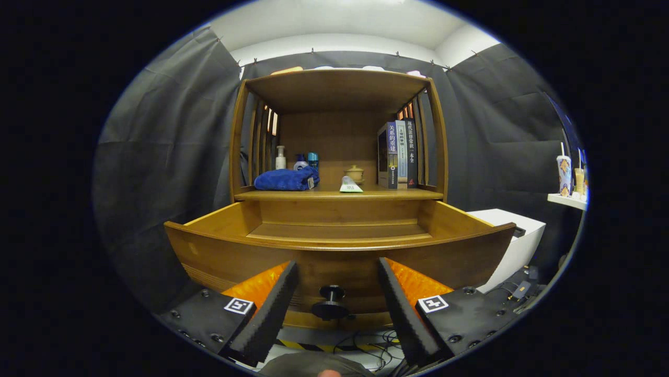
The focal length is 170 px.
1. Which has the larger distance to the camera, the point at (355,270) or the point at (424,168)?
Options: the point at (424,168) | the point at (355,270)
the point at (424,168)
2. What distance separates the point at (217,278) from the point at (414,105)?
Options: 83 inches | 18 inches | 50 inches | 30 inches
30 inches
3. Which has more distance from the camera: the point at (414,105) or the point at (217,278)?
Options: the point at (217,278) | the point at (414,105)
the point at (414,105)
4. From where this photo was taken, how far away is the point at (395,169)?
Options: 21 inches | 34 inches | 55 inches
21 inches
5. Work out how far the point at (397,125) is from the camera's viewpoint.
Options: 20 inches | 40 inches
20 inches
